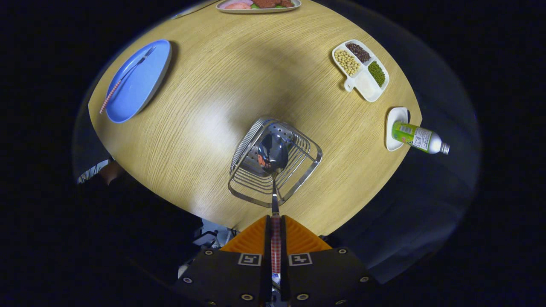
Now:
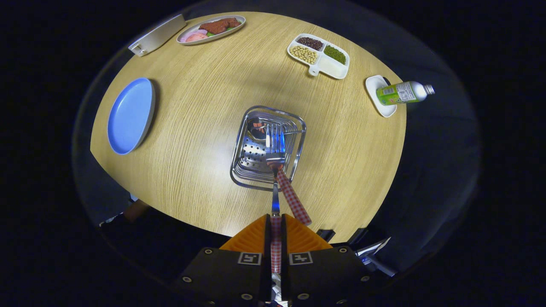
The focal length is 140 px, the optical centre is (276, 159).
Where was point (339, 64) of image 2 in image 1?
[375, 85]
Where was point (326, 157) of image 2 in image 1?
[319, 172]
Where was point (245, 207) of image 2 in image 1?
[229, 198]
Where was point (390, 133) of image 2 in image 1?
[386, 164]
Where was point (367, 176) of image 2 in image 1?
[347, 196]
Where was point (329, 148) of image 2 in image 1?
[326, 164]
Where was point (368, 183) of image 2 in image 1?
[344, 202]
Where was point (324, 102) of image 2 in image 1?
[342, 119]
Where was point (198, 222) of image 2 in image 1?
[176, 200]
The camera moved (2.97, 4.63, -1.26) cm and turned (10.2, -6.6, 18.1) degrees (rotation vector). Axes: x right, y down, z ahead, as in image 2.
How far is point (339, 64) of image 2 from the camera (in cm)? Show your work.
Same point in image 1: (375, 85)
Lens distortion: too large to triangulate
Estimated depth ≈ 22.2 cm
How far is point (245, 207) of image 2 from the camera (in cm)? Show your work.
Same point in image 1: (229, 198)
Lens distortion: too large to triangulate
Estimated depth ≈ 25.7 cm
